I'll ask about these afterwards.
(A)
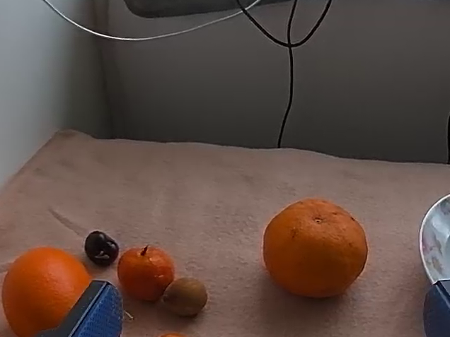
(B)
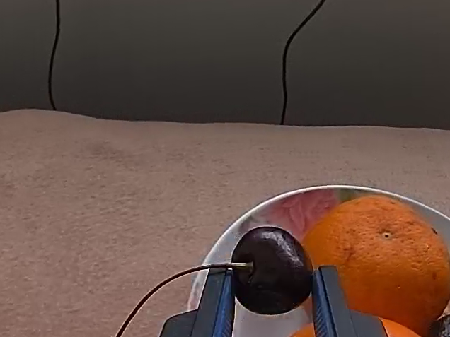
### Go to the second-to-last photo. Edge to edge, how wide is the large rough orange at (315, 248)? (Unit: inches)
approx. 2.8 inches

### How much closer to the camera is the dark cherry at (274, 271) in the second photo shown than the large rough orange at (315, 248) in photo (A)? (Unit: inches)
6.3 inches

